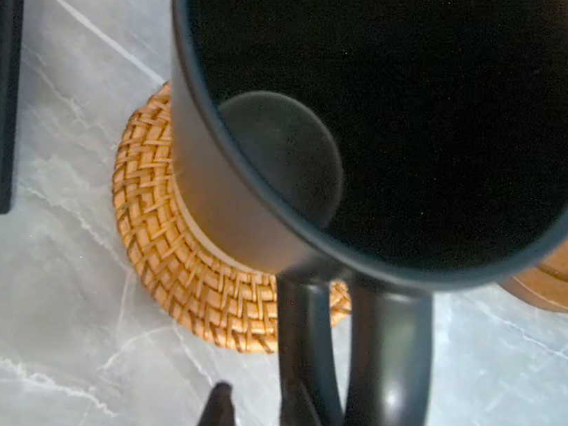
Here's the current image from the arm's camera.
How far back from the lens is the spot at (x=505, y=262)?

The camera is 8.0 centimeters from the spot at (x=505, y=262).

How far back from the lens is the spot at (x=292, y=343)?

The camera is 10.2 centimeters from the spot at (x=292, y=343).

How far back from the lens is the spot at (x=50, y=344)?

The camera is 15.3 centimeters from the spot at (x=50, y=344).

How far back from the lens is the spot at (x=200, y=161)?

The camera is 8.3 centimeters from the spot at (x=200, y=161).

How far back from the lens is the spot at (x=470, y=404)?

The camera is 19.5 centimeters from the spot at (x=470, y=404).

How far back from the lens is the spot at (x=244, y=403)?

The camera is 16.8 centimeters from the spot at (x=244, y=403).

